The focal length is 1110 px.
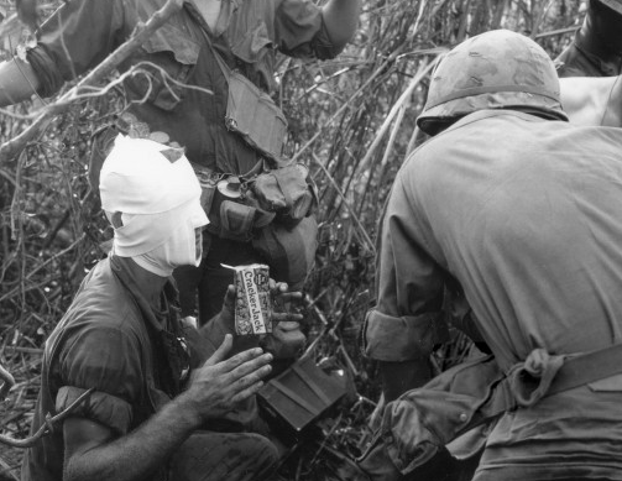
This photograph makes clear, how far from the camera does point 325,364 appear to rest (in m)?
4.64

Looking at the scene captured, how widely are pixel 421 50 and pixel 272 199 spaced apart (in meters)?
1.41

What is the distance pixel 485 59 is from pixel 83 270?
2.56 m

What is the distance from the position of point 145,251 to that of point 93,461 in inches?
23.1

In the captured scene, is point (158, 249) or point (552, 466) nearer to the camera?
point (552, 466)

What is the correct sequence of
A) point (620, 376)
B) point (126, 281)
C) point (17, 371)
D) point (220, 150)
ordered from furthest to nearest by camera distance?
1. point (17, 371)
2. point (220, 150)
3. point (126, 281)
4. point (620, 376)

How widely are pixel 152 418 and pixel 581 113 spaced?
1.69 metres

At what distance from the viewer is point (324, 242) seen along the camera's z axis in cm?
489

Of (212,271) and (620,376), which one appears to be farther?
(212,271)

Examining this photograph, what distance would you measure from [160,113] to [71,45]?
0.37 m

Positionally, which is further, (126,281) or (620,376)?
(126,281)

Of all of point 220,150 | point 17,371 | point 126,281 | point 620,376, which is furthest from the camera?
point 17,371

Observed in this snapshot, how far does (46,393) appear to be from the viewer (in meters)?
2.98

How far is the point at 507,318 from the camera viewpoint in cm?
253

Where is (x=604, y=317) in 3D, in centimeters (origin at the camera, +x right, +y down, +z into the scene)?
(65, 17, 243)

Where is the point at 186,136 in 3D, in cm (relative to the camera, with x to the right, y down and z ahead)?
(-43, -36, 382)

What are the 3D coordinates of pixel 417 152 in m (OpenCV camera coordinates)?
(0.27, -0.22, 2.78)

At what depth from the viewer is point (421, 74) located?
14.9 feet

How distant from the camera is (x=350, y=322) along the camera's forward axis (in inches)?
193

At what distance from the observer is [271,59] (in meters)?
4.05

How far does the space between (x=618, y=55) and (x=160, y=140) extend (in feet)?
5.48

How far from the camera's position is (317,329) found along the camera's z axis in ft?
16.0

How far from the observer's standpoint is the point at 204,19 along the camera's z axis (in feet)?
12.6
